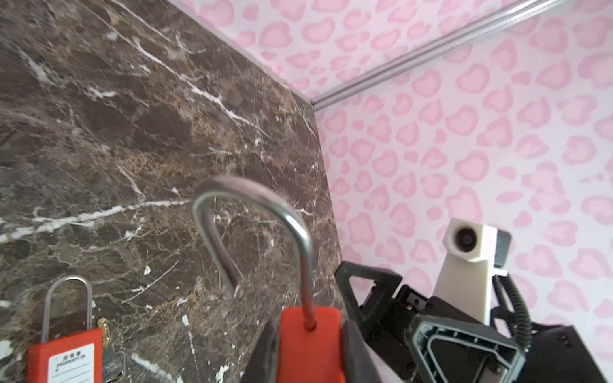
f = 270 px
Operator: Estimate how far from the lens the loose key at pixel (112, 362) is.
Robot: The loose key at pixel (112, 362) sits about 238 millimeters away.
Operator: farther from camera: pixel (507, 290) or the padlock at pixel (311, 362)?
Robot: Pixel (507, 290) is further.
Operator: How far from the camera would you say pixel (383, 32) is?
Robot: I'd estimate 610 millimeters.
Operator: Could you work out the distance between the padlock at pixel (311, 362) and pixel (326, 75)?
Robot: Looks like 728 millimeters.
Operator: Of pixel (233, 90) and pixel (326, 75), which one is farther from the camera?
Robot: I think pixel (326, 75).
